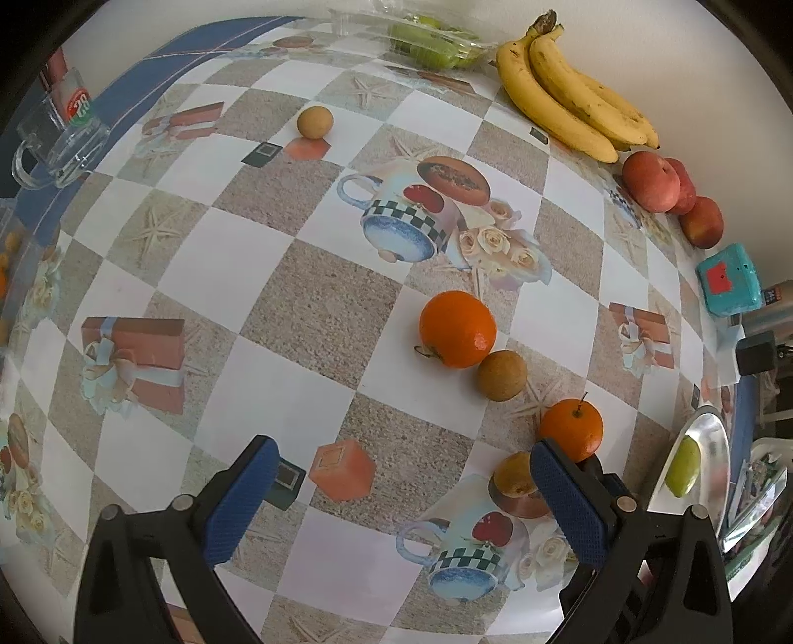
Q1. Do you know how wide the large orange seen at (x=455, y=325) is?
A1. 0.035 m or so.

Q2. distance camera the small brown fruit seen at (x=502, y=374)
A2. About 0.136 m.

